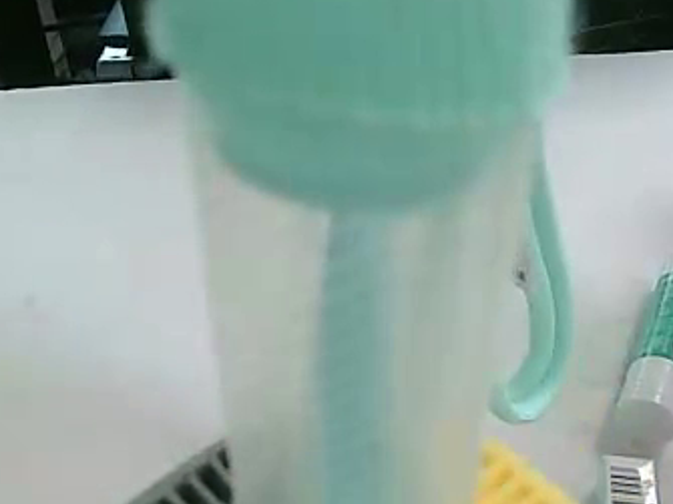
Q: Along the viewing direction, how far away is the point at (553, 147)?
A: Approx. 427 millimeters
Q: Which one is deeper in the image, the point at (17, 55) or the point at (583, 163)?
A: The point at (17, 55)
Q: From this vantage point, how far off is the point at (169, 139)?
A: Approx. 434 millimeters
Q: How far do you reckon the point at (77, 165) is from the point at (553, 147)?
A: Approx. 222 millimeters
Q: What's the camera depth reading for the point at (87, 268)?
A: Approx. 364 millimeters
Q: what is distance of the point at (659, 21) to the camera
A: Approx. 667 millimeters
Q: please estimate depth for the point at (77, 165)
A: Approx. 419 millimeters
